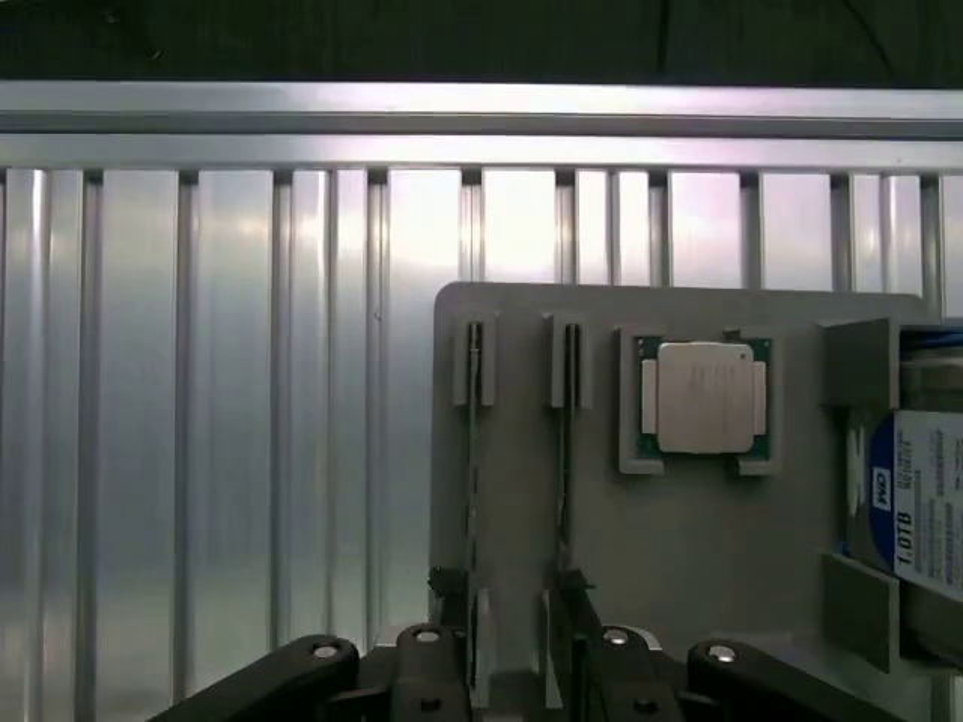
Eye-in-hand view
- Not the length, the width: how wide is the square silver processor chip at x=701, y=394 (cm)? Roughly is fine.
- Approx. 4 centimetres
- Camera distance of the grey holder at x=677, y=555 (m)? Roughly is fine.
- Approx. 0.24 metres
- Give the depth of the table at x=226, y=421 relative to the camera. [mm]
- Approx. 243 millimetres
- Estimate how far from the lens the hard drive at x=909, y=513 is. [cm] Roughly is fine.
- Approx. 20 centimetres
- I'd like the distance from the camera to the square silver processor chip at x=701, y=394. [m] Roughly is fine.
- Approx. 0.23 metres
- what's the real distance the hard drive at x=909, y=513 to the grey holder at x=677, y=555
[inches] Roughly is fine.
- Approx. 3 inches
